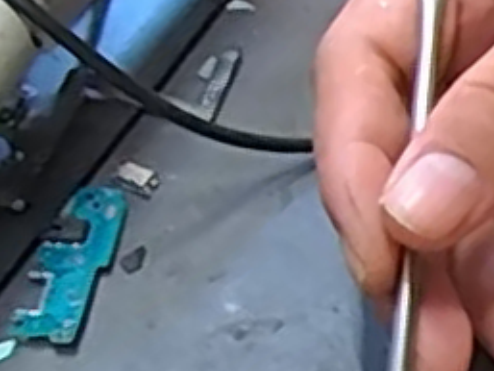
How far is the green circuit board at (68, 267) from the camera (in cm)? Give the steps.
Opposite edges: (106, 185), (37, 343)
Real size ≈ 4.1 cm
Size in the image = √((106 − 37)² + (343 − 185)²) = 172 px
Focal length ≈ 1170 px
Distance = focal length × real size ÷ size in the image = 1170 × 4.1 ÷ 172 = 27.9 cm
